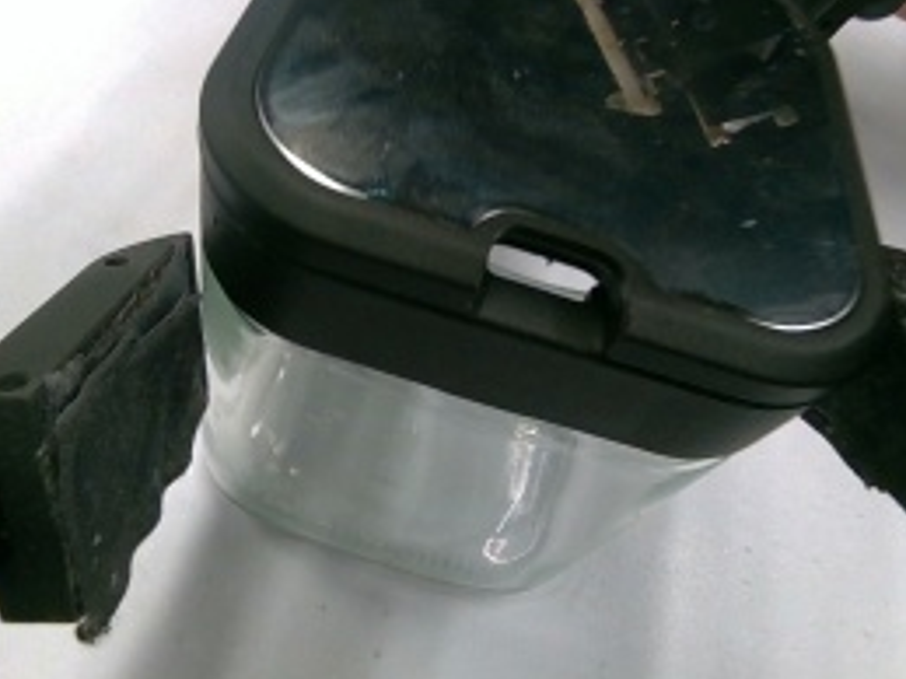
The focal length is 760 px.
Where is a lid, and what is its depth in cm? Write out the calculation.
Location: (529, 155)
Endpoints: (225, 53), (875, 270)
Size in the image = √((875 - 225)² + (270 - 53)²) = 685 px
Physical size ≈ 6.6 cm
Depth = focal length · physical size / size in the image = 760 · 6.6 / 685 = 7.3 cm
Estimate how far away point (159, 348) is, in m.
0.082
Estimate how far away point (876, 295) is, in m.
0.073
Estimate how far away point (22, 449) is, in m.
0.063
